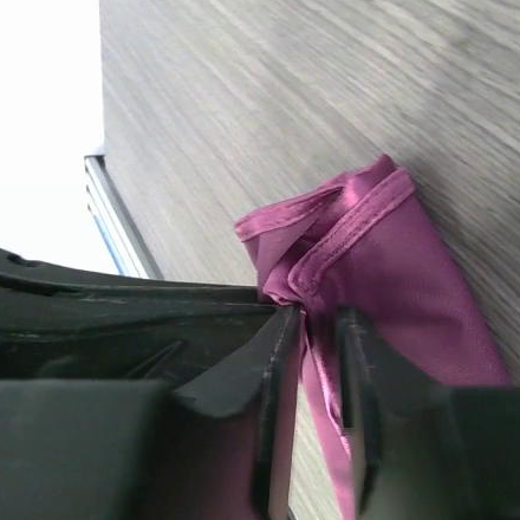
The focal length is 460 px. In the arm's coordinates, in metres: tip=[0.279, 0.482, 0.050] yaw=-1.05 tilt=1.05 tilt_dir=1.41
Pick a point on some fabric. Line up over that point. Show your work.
Fabric: pixel (356, 242)
Where the gripper would land: (319, 315)
Error right in the picture ≈ 0.012 m
Error up in the picture ≈ 0.027 m
Picture right, in the arm's axes = (cos(yaw), sin(yaw)) = (cos(-1.05), sin(-1.05)) = (0.498, -0.867)
Picture up, in the arm's axes = (-sin(yaw), cos(yaw)) = (0.867, 0.498)
Move = error right × picture right + error up × picture up = 0.012 × (0.498, -0.867) + 0.027 × (0.867, 0.498) = (0.029, 0.003) m
Goal = tip + move = (0.279, 0.482) + (0.029, 0.003) = (0.308, 0.485) m
Length of the move = √(0.029² + 0.003²) = 0.029 m
Lined up already (within 0.02 m)? 0.029 ≥ 0.02, so no
